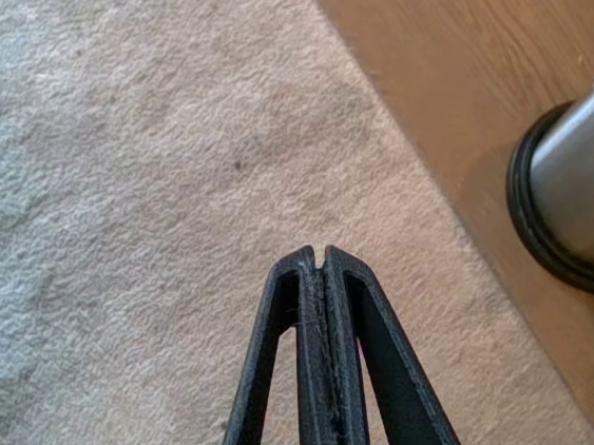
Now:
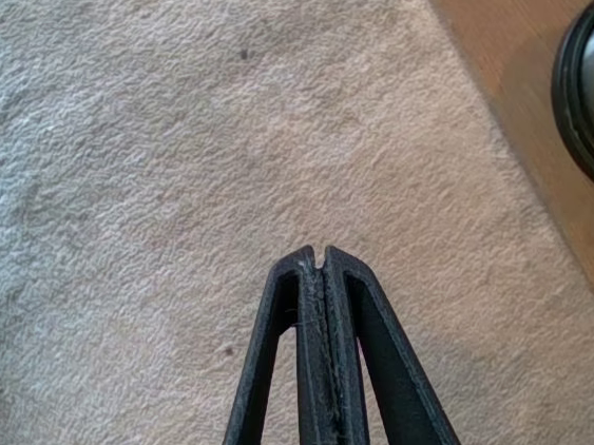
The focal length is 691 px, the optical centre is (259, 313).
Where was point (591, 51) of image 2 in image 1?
[536, 161]
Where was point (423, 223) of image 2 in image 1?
[399, 309]
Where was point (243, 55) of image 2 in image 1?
[237, 166]
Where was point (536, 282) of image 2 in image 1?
[504, 361]
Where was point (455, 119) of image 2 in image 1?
[423, 219]
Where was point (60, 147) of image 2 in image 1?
[74, 243]
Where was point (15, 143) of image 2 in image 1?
[34, 240]
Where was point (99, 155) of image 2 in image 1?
[109, 250]
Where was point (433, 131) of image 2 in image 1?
[404, 229]
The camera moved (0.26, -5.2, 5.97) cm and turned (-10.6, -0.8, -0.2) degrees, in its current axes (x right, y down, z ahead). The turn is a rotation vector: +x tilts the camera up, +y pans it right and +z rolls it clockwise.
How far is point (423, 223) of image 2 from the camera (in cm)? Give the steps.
Match in image 1: (399, 309)
Lens distortion: small
Without the rotation = (399, 309) rotated by (10.6, 0.8, 0.2) degrees = (412, 180)
Disparity in y = 180 - 223 = -43 px
Pixels from centre = 180 - 313 = -133 px
Depth = (focal length × move down - pixels from centre × move ahead) / disparity = (691 × (-5.2) - (-133) × 5.97) / (-43) = (-3593.2 - (-794.01)) / (-43) = -2799.19 / (-43) = 65.1 cm
